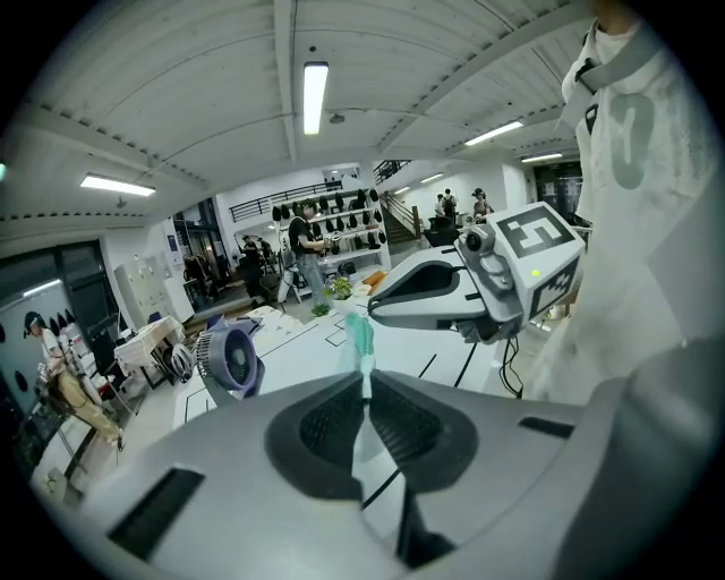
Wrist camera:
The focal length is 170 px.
- What's the depth to the spot at pixel <433, 347>?
- Approx. 40.4 cm.
- Could you estimate how far the spot at pixel <237, 312> is from the camera?
- Approx. 319.1 cm.
- the spot at pixel <437, 233> further than 130 cm from cam
Yes or no?
- Yes.
- The spot at pixel <229, 286> or the spot at pixel <459, 301>, which one's closer?
- The spot at pixel <459, 301>.
